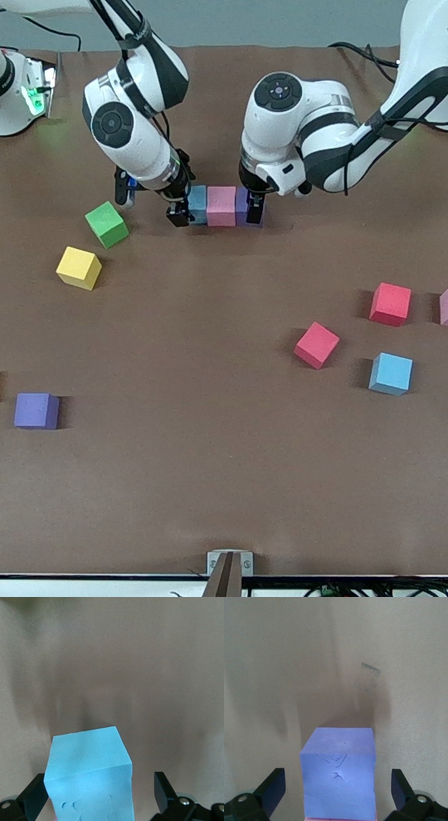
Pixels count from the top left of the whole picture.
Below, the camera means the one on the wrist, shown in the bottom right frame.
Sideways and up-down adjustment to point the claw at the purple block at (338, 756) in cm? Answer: 0.2 cm to the right, then 3.1 cm up
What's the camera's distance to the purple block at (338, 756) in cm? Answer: ~13.5 cm
